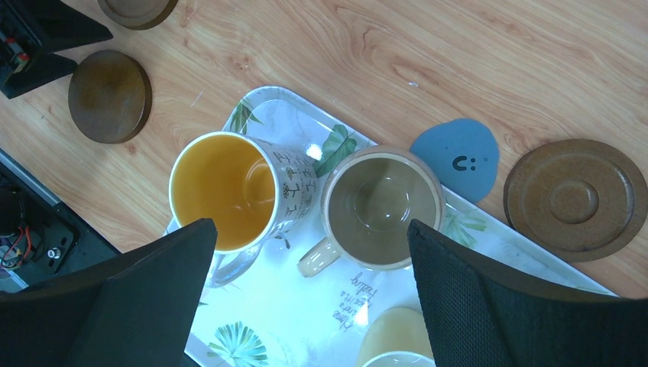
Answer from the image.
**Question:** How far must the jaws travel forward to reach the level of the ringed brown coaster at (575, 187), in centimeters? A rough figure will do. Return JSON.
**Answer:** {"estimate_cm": 10}

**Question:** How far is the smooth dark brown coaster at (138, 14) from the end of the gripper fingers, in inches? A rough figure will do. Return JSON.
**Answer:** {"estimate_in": 15}

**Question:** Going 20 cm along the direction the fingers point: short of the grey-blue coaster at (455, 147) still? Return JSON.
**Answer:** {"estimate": false}

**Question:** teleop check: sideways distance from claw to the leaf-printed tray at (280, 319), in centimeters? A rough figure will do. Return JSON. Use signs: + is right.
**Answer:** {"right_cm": -4}

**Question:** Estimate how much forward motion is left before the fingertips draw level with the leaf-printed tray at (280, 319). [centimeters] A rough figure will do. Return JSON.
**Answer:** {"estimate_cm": 3}

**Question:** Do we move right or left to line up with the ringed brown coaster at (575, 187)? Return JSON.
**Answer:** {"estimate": "right"}

